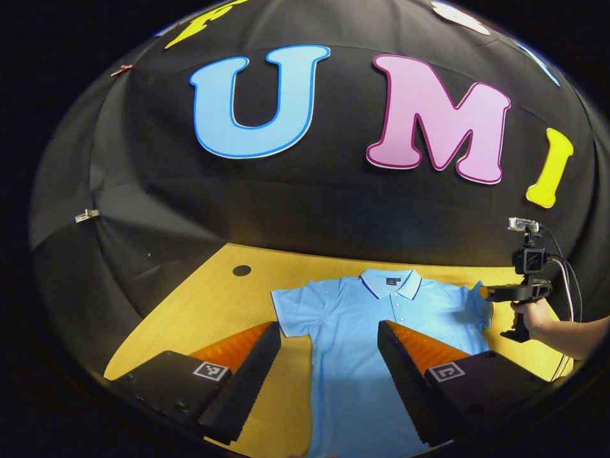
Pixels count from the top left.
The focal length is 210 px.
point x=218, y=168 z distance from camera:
45.3 cm
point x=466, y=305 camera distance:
35.1 cm
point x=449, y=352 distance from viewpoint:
7.3 cm
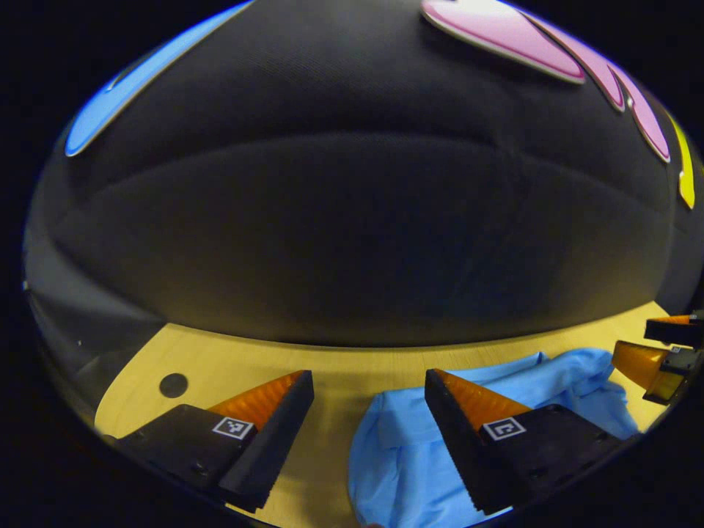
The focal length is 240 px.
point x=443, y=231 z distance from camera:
13.7 cm
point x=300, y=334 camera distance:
25.1 cm
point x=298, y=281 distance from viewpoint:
18.1 cm
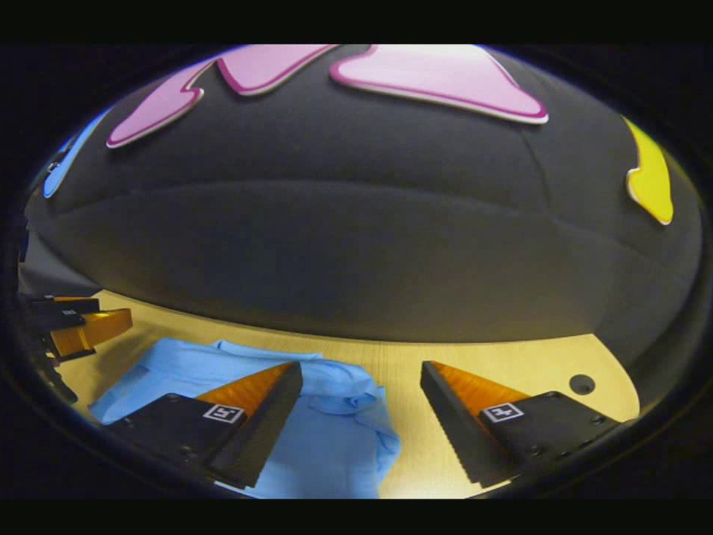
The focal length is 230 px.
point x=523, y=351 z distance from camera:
24.7 cm
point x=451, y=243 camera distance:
17.7 cm
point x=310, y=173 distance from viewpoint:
14.9 cm
